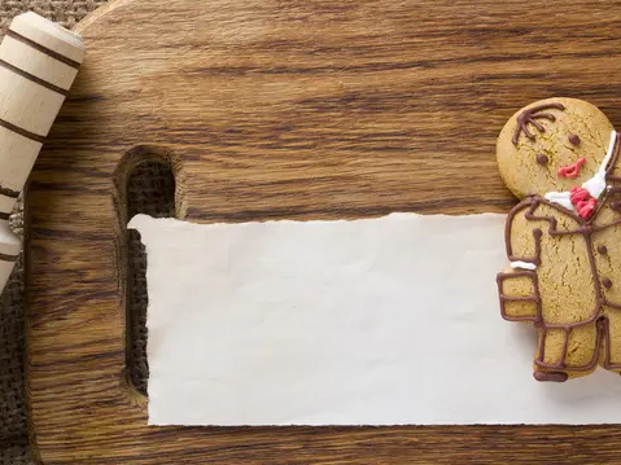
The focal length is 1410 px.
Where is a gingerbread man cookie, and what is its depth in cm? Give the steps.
Pixel: (582, 238)
Opposite edges: (564, 99), (595, 365)
Apparent span = √((595 - 564)² + (365 - 99)²) = 268 px
True span ≈ 9.1 cm
Depth = focal length × true span / apparent span = 1410 × 9.1 / 268 = 47.9 cm
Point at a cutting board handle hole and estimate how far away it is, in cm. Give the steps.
Pixel: (153, 201)
Opposite edges: (132, 387), (148, 147)
Apparent span = √((148 - 132)² + (387 - 147)²) = 241 px
True span ≈ 9.1 cm
Depth = focal length × true span / apparent span = 1410 × 9.1 / 241 = 53.2 cm
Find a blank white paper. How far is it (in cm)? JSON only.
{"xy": [367, 327], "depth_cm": 49.2}
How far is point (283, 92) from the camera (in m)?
0.497
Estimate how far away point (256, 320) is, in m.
0.494
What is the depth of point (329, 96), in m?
0.497
